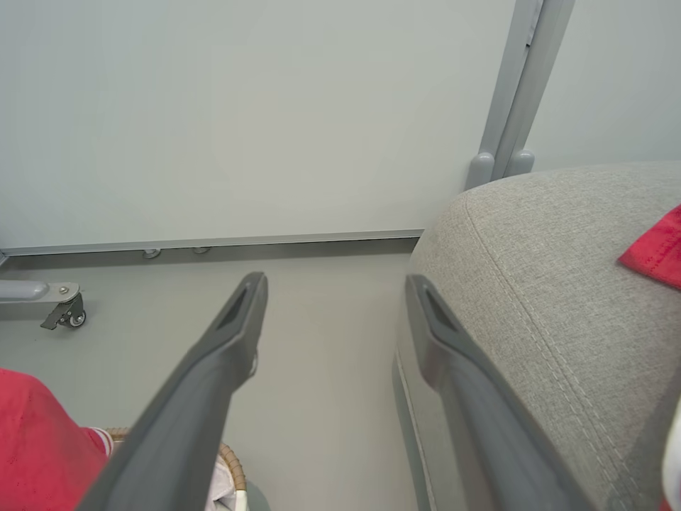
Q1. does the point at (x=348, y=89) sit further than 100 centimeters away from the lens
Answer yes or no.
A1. No

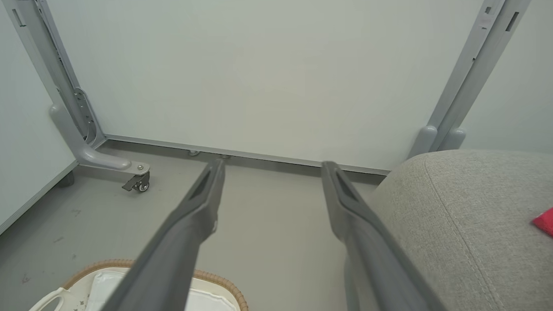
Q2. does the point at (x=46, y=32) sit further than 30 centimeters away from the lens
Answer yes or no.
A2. Yes

